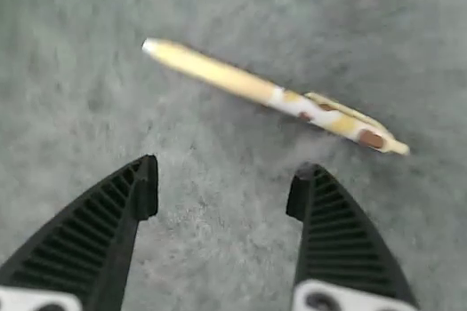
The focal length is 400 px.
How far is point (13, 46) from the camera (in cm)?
20.0
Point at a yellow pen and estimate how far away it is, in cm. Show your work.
Position in the image: (270, 95)
Opposite edges: (144, 42), (409, 146)
Apparent span = √((409 - 144)² + (146 - 42)²) = 285 px
Real span ≈ 15.1 cm
Distance = focal length × real span / apparent span = 400 × 15.1 / 285 = 21.2 cm
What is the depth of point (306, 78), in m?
0.213
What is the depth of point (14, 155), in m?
0.196
